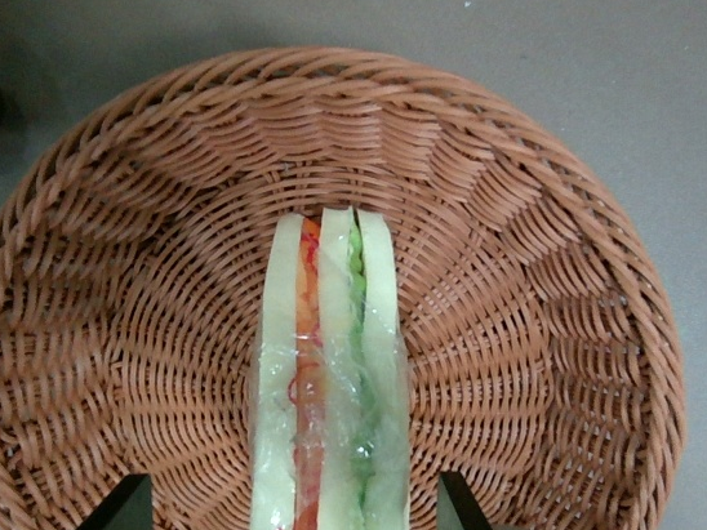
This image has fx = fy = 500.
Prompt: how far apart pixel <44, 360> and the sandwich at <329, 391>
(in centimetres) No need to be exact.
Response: Around 14 cm

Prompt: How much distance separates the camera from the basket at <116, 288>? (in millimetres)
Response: Around 236 mm

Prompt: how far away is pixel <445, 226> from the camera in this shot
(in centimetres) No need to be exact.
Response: Around 22 cm

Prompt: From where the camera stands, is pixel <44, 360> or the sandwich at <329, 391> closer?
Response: The sandwich at <329, 391>

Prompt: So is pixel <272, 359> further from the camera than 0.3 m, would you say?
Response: Nope

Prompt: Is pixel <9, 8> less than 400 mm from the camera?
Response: Yep

